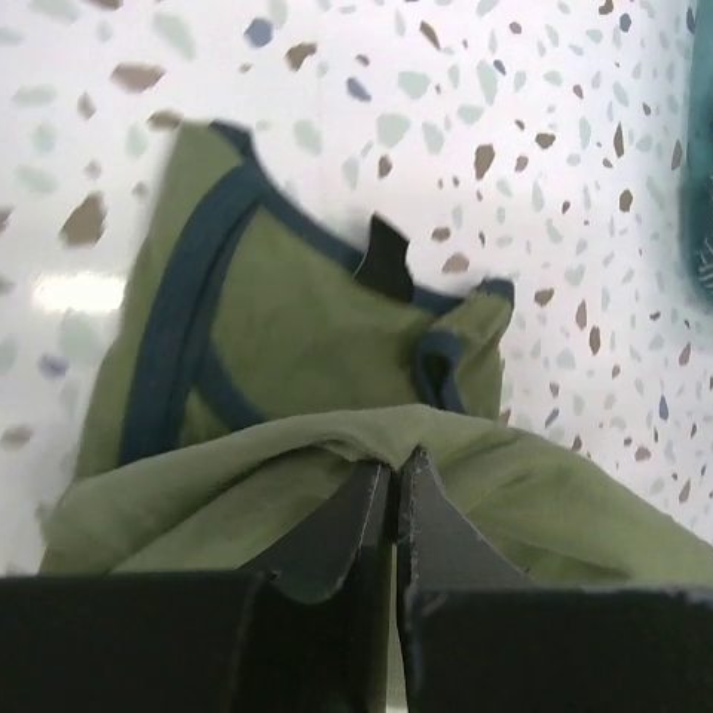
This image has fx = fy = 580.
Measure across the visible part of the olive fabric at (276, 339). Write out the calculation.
True size ≈ 22.0 cm
Opposite edges: (126, 291), (498, 411)
Size in pixels = √((498 − 126)² + (411 − 291)²) = 391 px
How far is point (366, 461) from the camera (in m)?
0.13
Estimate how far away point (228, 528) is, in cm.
16.5
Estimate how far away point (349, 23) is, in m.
0.31
